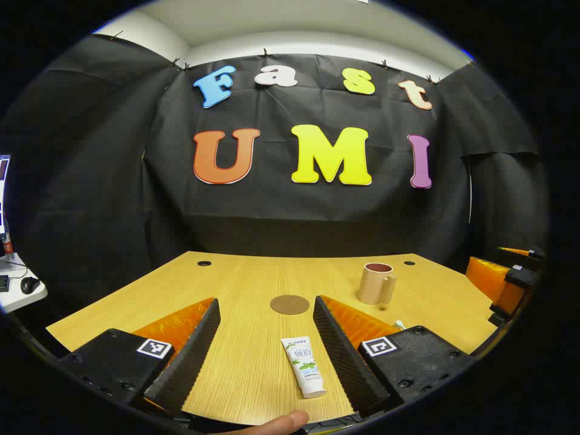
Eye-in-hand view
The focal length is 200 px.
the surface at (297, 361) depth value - 20.5 cm
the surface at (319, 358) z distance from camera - 21.8 cm
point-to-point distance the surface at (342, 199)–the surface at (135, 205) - 83.4 cm
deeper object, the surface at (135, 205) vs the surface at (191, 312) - The surface at (135, 205)
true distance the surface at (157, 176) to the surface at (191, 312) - 76.5 cm
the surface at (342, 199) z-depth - 75.7 cm
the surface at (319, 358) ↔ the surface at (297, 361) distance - 3.8 cm
